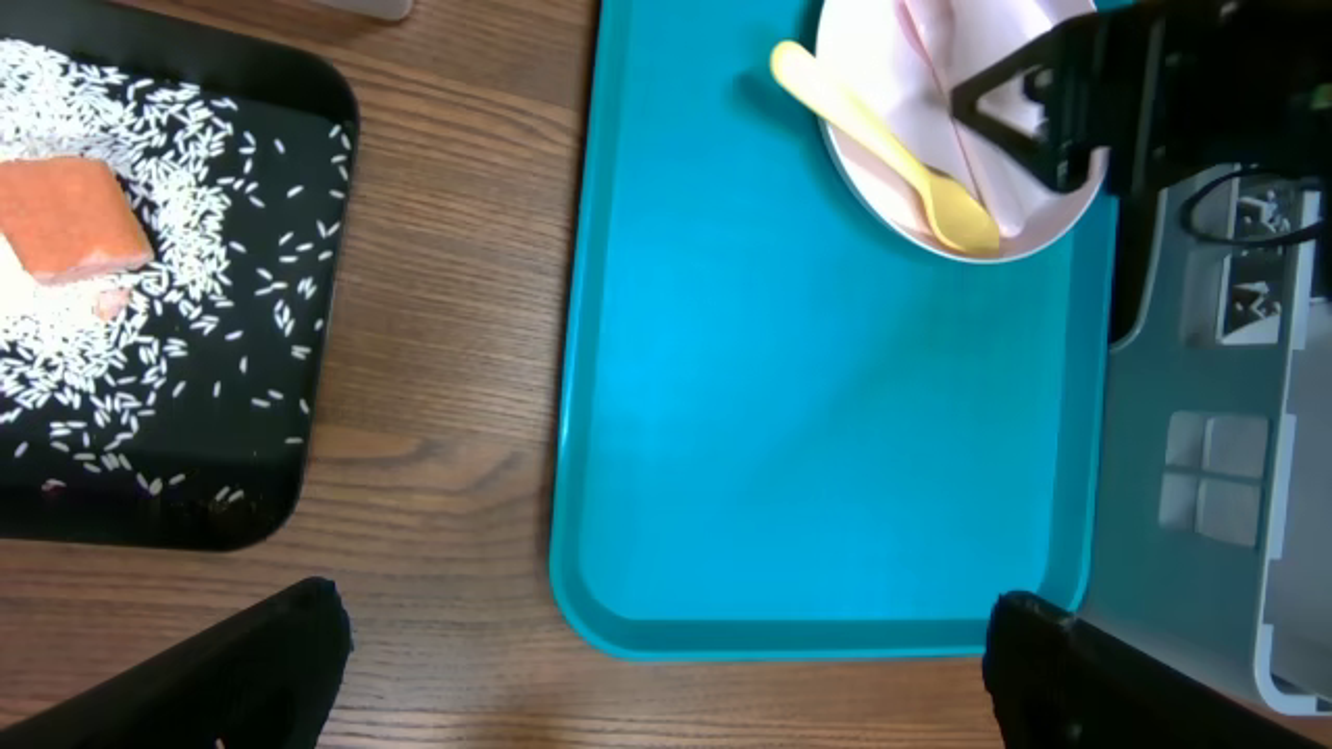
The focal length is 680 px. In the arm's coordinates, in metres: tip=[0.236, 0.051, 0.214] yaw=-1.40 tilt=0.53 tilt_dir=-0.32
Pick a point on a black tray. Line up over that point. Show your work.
Black tray: at (219, 440)
Going straight down, the gripper lands at: (534, 453)
Error right in the image ≈ -0.128 m
Error up in the image ≈ 0.008 m
Image right, in the arm's axes = (cos(yaw), sin(yaw)) = (cos(-1.40), sin(-1.40)) = (0.170, -0.985)
Image up, in the arm's axes = (-sin(yaw), cos(yaw)) = (0.985, 0.170)
Move = error right * image right + error up * image up = -0.128 * (0.170, -0.985) + 0.008 * (0.985, 0.170) = (-0.014, 0.127) m
Target = tip + move = (0.236, 0.051) + (-0.014, 0.127) = (0.222, 0.178) m
Length of the move = sqrt((-0.014)^2 + 0.127^2) = 0.128 m
Lined up to begin with (within 0.02 m)? 0.128 >= 0.02, so no
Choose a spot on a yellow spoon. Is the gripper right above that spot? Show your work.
Yellow spoon: at (960, 219)
Going straight down, the gripper lands at: (534, 453)
Error right in the image ≈ 0.219 m
Error up in the image ≈ 0.121 m
Image right, in the arm's axes = (cos(yaw), sin(yaw)) = (cos(-1.40), sin(-1.40)) = (0.170, -0.985)
Image up, in the arm's axes = (-sin(yaw), cos(yaw)) = (0.985, 0.170)
Move = error right * image right + error up * image up = 0.219 * (0.170, -0.985) + 0.121 * (0.985, 0.170) = (0.156, -0.195) m
Target = tip + move = (0.236, 0.051) + (0.156, -0.195) = (0.392, -0.144) m
Length of the move = sqrt(0.156^2 + (-0.195)^2) = 0.250 m
Lined up (within 0.02 m)? 0.250 >= 0.02, so no
